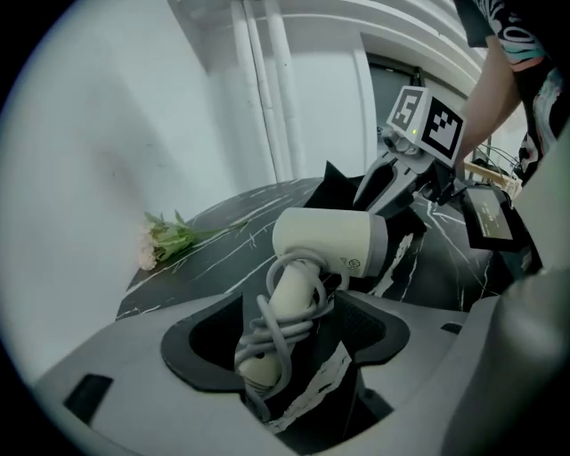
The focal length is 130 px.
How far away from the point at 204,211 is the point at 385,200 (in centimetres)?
53.9

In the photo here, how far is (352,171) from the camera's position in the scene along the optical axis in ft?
3.095

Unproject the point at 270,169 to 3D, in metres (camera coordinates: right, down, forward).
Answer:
(-0.097, -0.329, 0.727)

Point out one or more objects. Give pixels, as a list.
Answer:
- grey cord (285,316)

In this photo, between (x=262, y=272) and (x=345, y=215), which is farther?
(x=262, y=272)

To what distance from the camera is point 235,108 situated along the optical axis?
26.07 inches

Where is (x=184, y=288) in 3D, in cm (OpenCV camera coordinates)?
(-16.2, 9.6, 17.1)

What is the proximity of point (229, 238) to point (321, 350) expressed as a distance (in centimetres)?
25.1

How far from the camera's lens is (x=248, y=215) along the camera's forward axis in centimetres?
35.1

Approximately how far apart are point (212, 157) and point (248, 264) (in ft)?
2.516

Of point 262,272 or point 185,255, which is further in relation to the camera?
point 185,255

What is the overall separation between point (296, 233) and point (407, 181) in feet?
0.491

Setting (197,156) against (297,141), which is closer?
(197,156)

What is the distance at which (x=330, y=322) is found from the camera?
11.0cm

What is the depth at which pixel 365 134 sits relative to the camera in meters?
0.792

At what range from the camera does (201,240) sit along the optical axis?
0.284m

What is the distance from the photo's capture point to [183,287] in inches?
6.80

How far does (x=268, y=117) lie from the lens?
1.914 ft
